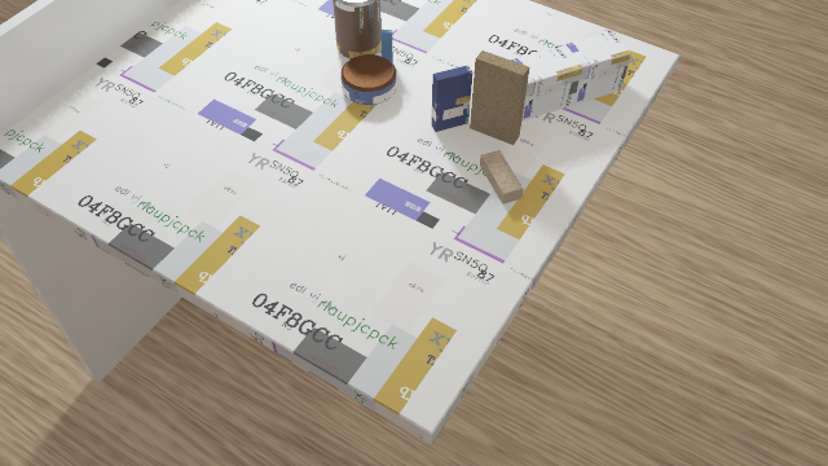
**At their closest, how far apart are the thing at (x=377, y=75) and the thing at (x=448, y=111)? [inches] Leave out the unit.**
3.3

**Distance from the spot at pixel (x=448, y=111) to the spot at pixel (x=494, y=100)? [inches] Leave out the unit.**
3.0

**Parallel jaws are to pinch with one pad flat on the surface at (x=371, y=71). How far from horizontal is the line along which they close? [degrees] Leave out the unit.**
90

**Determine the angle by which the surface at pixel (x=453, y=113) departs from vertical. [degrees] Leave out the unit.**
0

